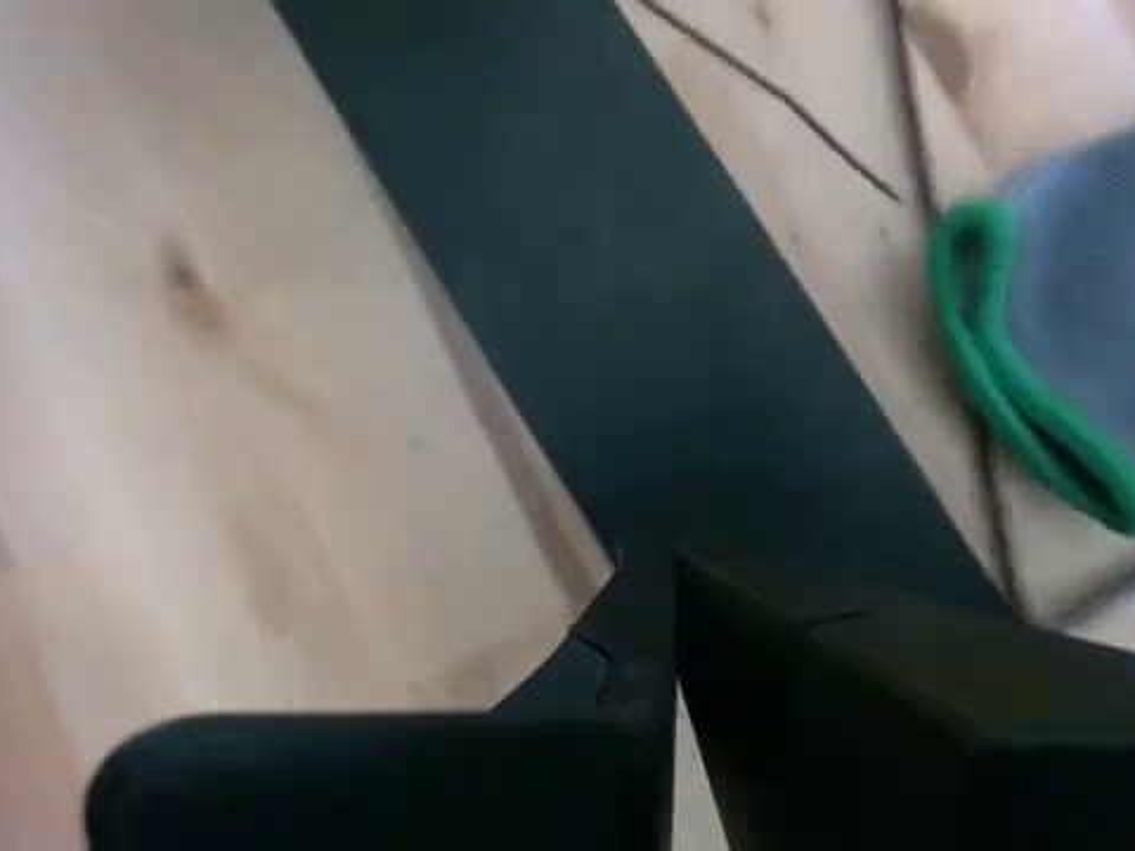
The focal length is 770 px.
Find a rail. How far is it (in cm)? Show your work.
Pixel: (597, 308)
Edges: (506, 391), (762, 230)
Apparent size = √((762 − 506)² + (391 − 230)²) = 302 px
Real size ≈ 7.0 cm
Distance from the camera = focal length × real size / apparent size = 770 × 7.0 / 302 = 17.8 cm
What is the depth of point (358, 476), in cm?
18.0
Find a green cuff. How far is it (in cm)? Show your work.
Pixel: (991, 358)
Edges: (942, 218), (1105, 522)
Apparent size = √((1105 − 942)² + (522 − 218)²) = 345 px
Real size ≈ 7.1 cm
Distance from the camera = focal length × real size / apparent size = 770 × 7.1 / 345 = 15.8 cm
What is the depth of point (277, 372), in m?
0.18
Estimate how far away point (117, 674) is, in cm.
17.9
